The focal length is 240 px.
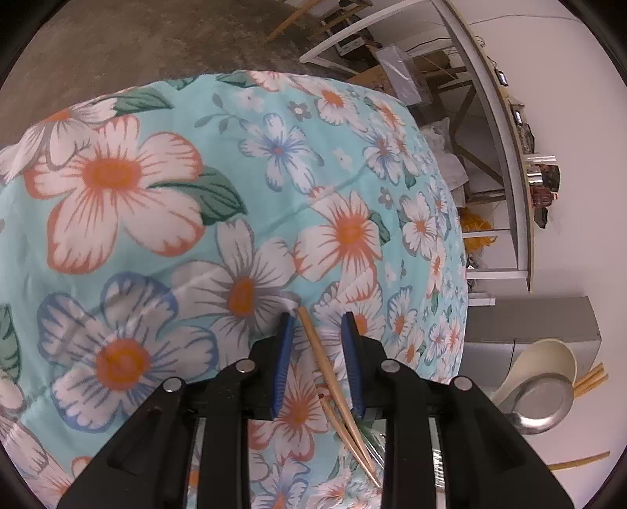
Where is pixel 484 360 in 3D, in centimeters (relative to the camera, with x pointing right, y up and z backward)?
(139.3, -79.3, -148.4)

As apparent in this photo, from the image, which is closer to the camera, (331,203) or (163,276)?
(163,276)

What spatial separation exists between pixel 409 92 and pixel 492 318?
1.819 meters

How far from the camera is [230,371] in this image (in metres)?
0.069

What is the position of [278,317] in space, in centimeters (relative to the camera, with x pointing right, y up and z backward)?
(-1.4, -2.2, -9.4)

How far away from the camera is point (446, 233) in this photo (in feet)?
0.873

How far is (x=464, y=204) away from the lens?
1.149m

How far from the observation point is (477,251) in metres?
1.656

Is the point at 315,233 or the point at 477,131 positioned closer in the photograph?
the point at 315,233

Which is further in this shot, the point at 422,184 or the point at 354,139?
the point at 422,184

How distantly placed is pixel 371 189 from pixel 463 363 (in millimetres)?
2130

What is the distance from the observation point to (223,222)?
77 mm

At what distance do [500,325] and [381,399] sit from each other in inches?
83.50

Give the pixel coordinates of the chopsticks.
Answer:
(319,352)

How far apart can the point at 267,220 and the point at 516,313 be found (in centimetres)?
226.4

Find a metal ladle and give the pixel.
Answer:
(543, 399)

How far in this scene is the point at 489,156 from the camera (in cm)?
126.6

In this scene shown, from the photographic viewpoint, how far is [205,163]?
0.076m

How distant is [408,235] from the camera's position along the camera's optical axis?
18.9 centimetres
